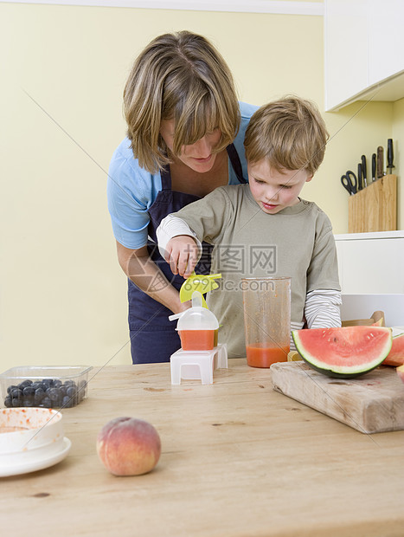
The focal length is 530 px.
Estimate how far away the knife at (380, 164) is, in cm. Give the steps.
Edges: (380, 146), (380, 178)
Real size parallel to the image plane ≈ 17.8 cm
Size in pixels = 178 - 146 = 32 px
Depth = focal length * real size / size in pixels = 530 * 17.8 / 32 = 294.8 cm
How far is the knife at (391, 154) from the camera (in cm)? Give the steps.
Edges: (390, 138), (390, 174)
Real size parallel to the image plane ≈ 19.3 cm
Size in pixels = 174 - 138 = 36 px
Depth = focal length * real size / size in pixels = 530 * 19.3 / 36 = 284.1 cm
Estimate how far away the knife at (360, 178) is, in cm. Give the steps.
Edges: (360, 163), (360, 190)
Real size parallel to the image plane ≈ 15.5 cm
Size in pixels = 190 - 163 = 27 px
Depth = focal length * real size / size in pixels = 530 * 15.5 / 27 = 304.3 cm
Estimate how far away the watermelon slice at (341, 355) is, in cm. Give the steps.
Edges: (294, 346), (392, 340)
Real size parallel to the image plane ≈ 16.6 cm
Size in pixels = sqrt((392 - 294)^2 + (346 - 340)^2) = 98 px
Depth = focal length * real size / size in pixels = 530 * 16.6 / 98 = 89.8 cm
